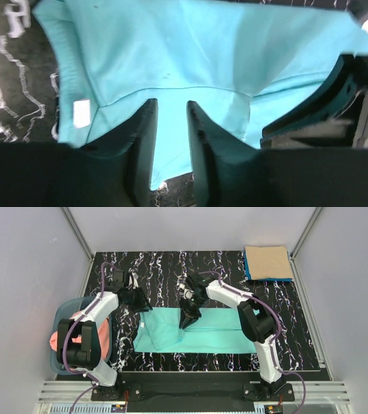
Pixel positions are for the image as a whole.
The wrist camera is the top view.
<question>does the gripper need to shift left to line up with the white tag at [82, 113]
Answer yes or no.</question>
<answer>Yes.</answer>
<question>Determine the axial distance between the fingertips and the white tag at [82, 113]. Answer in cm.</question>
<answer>2.7</answer>
